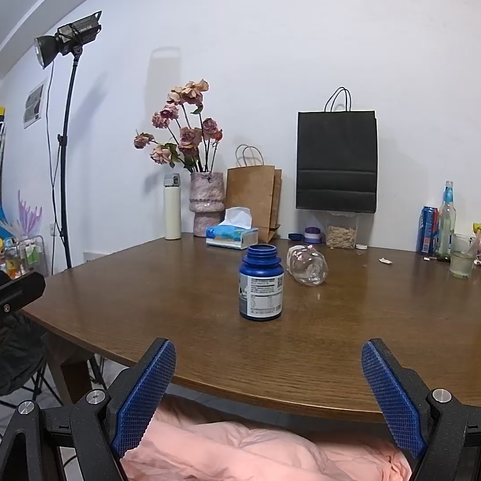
Query: Could you tell me whether the blue bottle at pixel (262, 270) would fit into a gap 3 cm wide? (yes/no)
Result: No
Query: how long is the blue bottle at pixel (262, 270)
[cm]
Result: 10.6
Query: The brown paper bag at pixel (251, 186) is how far from the camera (cm)?
Result: 92.4
